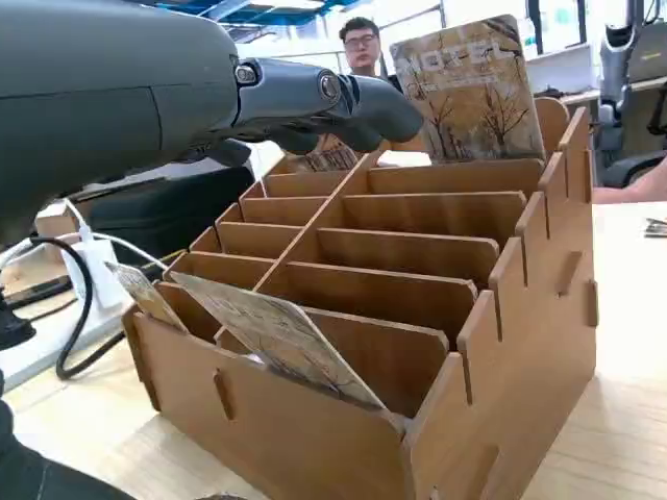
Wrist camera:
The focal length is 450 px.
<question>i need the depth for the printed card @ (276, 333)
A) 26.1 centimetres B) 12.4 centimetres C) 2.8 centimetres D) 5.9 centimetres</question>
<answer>B</answer>
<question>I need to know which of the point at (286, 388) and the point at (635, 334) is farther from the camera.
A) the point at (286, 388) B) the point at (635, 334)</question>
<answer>B</answer>
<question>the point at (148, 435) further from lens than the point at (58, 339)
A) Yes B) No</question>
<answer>B</answer>
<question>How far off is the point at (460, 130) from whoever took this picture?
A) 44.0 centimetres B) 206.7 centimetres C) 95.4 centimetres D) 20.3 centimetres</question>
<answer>D</answer>
